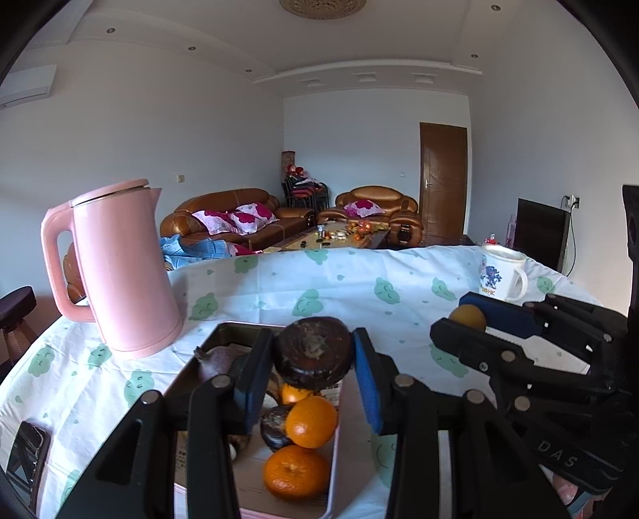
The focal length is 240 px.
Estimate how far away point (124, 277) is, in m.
0.235
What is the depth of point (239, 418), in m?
0.066
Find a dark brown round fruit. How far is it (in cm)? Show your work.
Position in the image: (314, 348)
Edge pixels: (273, 362), (352, 346)
Span in the image = sqrt((352 - 273)**2 + (362 - 346)**2) = 81 px
Real span ~ 3.6 cm
Distance from the camera = focal length * real span / span in the image = 240 * 3.6 / 81 = 10.7 cm
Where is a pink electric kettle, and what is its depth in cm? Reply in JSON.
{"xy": [110, 222], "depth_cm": 20.8}
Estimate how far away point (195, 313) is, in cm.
36.9
